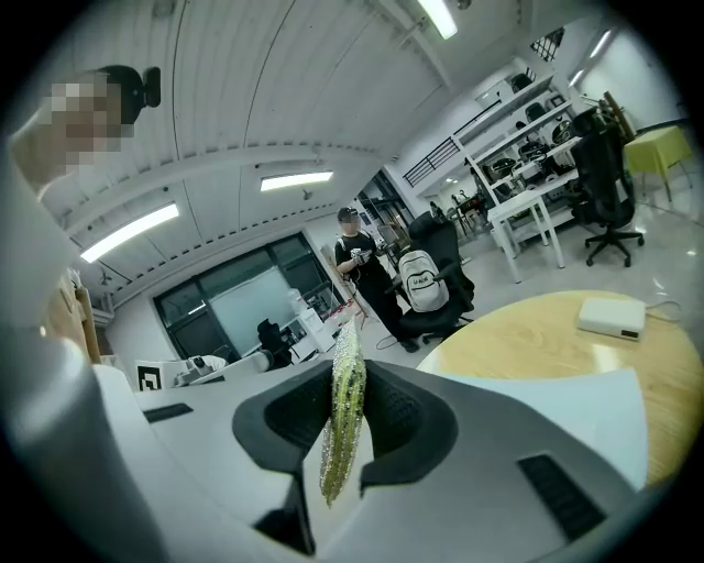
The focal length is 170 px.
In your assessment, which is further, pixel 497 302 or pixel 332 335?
pixel 332 335

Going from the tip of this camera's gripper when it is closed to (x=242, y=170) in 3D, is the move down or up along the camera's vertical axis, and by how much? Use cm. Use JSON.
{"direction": "up", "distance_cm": 157.9}

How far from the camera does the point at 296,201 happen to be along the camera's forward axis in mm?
3523

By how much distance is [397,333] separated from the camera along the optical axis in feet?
5.91

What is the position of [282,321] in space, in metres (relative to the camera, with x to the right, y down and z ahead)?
(-1.528, 0.965, 3.612)

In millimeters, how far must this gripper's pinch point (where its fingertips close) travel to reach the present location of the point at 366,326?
3315

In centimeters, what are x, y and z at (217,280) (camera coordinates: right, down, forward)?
(-287.1, 3.0, 309.1)

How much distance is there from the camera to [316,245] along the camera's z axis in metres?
4.20

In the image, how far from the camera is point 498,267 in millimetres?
1953

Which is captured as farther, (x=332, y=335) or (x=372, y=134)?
(x=332, y=335)

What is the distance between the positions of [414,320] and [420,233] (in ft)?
2.63

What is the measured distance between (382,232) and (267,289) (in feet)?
13.21

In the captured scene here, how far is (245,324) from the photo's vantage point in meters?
3.18

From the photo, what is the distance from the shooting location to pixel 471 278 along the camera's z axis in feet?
7.46

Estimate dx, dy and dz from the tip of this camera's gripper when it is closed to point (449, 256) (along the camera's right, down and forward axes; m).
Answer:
(0.849, -0.245, 1.163)

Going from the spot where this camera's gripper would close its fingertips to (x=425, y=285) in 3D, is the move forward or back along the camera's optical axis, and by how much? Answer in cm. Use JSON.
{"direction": "forward", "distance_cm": 108.5}

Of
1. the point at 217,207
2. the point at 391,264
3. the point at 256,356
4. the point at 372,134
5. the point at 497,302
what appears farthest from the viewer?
the point at 391,264

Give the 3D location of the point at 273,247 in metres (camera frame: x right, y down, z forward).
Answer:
(-1.919, -0.804, 3.990)

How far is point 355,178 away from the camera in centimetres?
387.6

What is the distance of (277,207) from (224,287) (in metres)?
2.10

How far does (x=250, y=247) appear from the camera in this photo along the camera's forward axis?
3.52 m

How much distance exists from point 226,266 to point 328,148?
126.13 inches

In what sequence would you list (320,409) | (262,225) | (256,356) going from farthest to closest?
(262,225)
(256,356)
(320,409)

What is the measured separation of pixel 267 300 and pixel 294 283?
2.539 feet

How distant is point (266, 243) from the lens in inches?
151.72

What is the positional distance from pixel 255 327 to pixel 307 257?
217.7 cm

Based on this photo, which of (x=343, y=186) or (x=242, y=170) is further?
(x=343, y=186)
